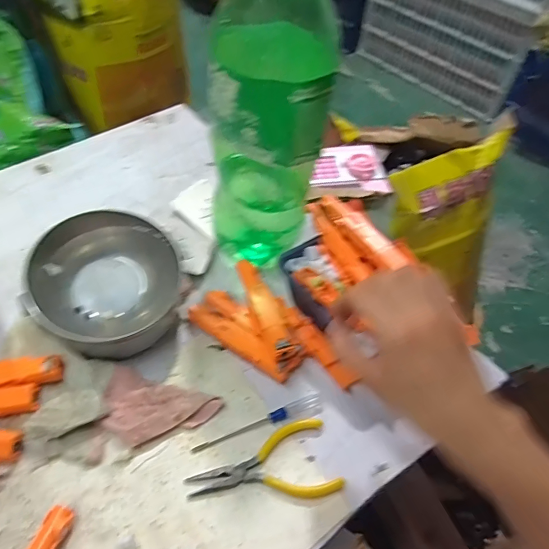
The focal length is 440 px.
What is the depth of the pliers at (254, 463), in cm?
37.2
